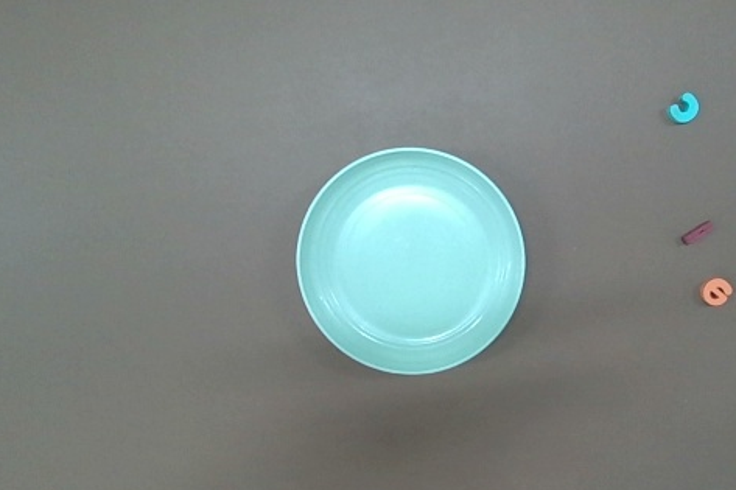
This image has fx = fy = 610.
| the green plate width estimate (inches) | 8 |
